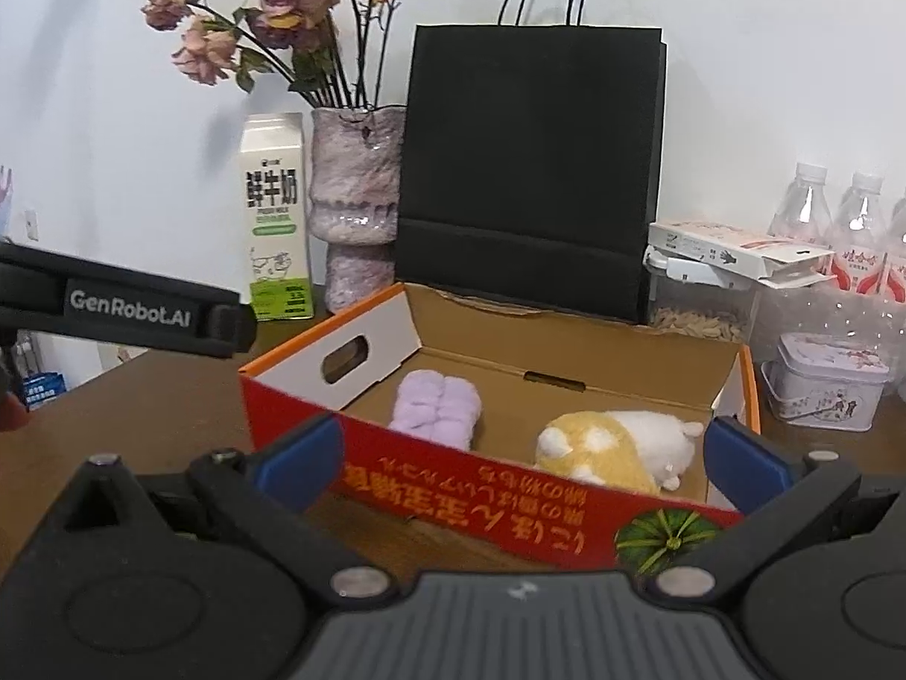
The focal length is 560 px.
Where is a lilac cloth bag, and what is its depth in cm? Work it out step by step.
Pixel: (439, 408)
Edge pixels: (397, 395), (476, 418)
Size in pixels = √((476 - 397)² + (418 - 395)²) = 82 px
Physical size ≈ 5.7 cm
Distance from the camera = focal length × physical size / size in pixels = 560 × 5.7 / 82 = 38.9 cm
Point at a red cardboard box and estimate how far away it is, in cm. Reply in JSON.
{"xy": [533, 364], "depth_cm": 51.2}
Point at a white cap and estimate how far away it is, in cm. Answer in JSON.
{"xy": [869, 183], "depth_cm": 47.1}
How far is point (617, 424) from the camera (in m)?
0.34
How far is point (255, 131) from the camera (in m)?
0.55
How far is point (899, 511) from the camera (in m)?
0.06
